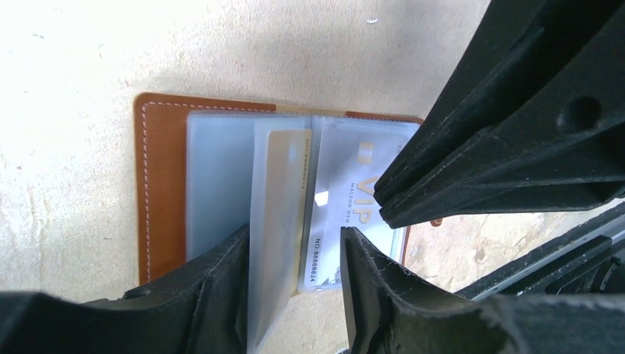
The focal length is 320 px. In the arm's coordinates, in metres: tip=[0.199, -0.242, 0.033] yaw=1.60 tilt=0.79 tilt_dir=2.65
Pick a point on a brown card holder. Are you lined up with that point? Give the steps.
Brown card holder: at (161, 110)
Going straight down, the gripper lands at: (296, 227)
Error right in the image ≈ -0.054 m
Error up in the image ≈ 0.055 m
Image right, in the arm's axes = (cos(yaw), sin(yaw)) = (cos(1.60), sin(1.60)) = (-0.029, 1.000)
Image up, in the arm's axes = (-sin(yaw), cos(yaw)) = (-1.000, -0.029)
Move = error right × image right + error up × image up = -0.054 × (-0.029, 1.000) + 0.055 × (-1.000, -0.029) = (-0.053, -0.056) m
Goal = tip + move = (0.199, -0.242) + (-0.053, -0.056) = (0.146, -0.298) m
Length of the move = √((-0.053)² + (-0.056)²) = 0.077 m
Lined up (within 0.02 m)? 0.077 ≥ 0.02, so no
